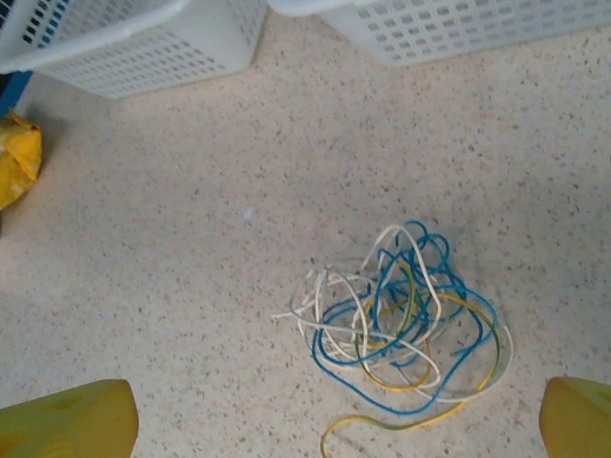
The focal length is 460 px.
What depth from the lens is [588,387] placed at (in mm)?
80

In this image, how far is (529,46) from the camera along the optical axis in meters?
0.286

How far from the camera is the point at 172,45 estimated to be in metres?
0.366

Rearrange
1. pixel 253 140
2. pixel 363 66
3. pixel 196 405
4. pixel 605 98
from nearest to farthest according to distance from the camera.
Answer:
1. pixel 605 98
2. pixel 196 405
3. pixel 363 66
4. pixel 253 140

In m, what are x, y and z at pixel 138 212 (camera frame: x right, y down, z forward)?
(-0.148, -0.014, 0.417)

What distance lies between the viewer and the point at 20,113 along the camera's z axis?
612mm

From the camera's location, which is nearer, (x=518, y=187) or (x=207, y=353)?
(x=518, y=187)

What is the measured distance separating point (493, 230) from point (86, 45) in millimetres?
317

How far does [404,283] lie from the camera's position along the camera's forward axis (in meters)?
0.267

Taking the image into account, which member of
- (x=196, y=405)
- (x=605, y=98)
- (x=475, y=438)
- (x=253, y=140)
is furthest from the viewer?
(x=253, y=140)

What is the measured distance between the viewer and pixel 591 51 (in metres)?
0.265

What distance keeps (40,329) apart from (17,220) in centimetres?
15.5

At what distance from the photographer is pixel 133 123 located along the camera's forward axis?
0.475 meters

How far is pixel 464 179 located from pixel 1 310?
452mm

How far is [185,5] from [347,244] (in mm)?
191

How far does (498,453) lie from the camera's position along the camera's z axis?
0.702 ft

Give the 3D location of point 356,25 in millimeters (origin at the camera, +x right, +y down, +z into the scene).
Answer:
(30, -121, 272)

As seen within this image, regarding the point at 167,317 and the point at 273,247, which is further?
the point at 167,317

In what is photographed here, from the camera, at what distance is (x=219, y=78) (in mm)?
432

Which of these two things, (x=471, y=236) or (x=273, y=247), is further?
(x=273, y=247)

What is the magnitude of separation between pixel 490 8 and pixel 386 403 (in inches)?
8.86

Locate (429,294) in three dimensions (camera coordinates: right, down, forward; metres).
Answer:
(0.068, 0.037, 0.251)

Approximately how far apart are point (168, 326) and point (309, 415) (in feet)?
0.445
